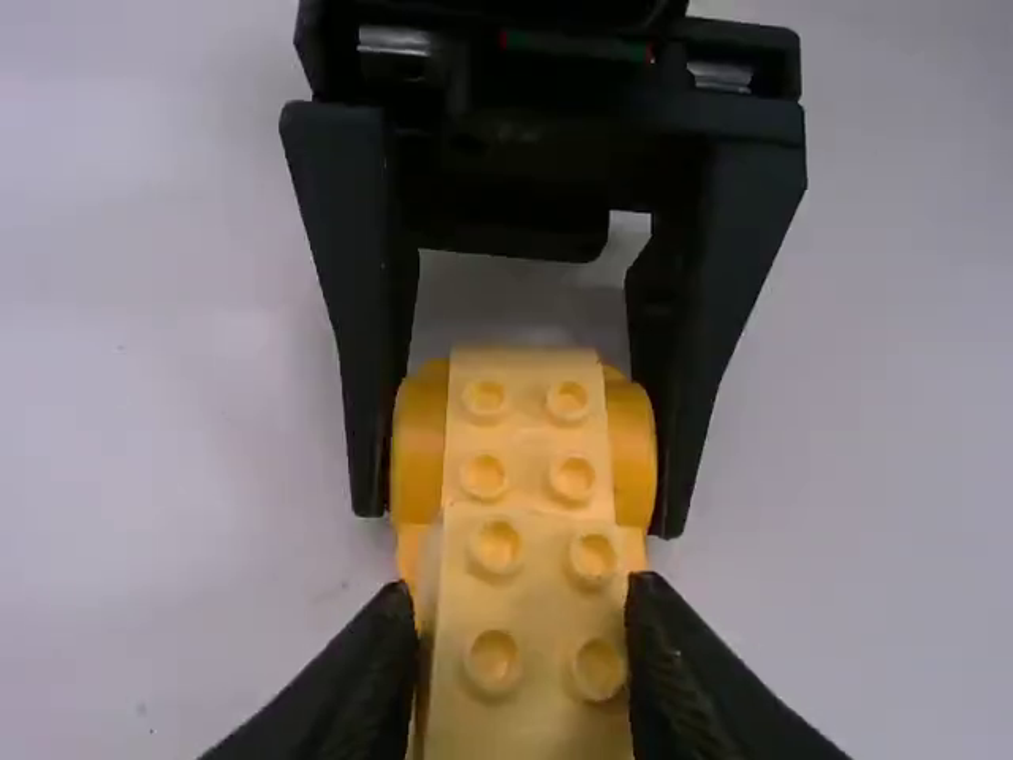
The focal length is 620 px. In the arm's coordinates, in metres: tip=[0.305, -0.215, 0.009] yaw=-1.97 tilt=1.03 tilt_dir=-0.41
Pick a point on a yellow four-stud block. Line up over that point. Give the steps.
Yellow four-stud block: pixel (542, 621)
Spot straight below the gripper: (523, 610)
Gap right in the picture ≈ 0.002 m
Gap up in the picture ≈ -0.003 m
Picture right, in the arm's axes = (cos(yaw), sin(yaw)) = (cos(-1.97), sin(-1.97)) = (-0.389, -0.921)
Picture up, in the arm's axes = (-sin(yaw), cos(yaw)) = (0.921, -0.389)
Move = gap right × picture right + gap up × picture up = 0.002 × (-0.389, -0.921) + (-0.003) × (0.921, -0.389) = (-0.004, -0.001) m
Goal = tip + move = (0.305, -0.215) + (-0.004, -0.001) = (0.301, -0.216) m
Distance to move = √((-0.004)² + (-0.001)²) = 0.004 m
Lined up to begin with (within 0.02 m)? 0.004 < 0.02, so yes
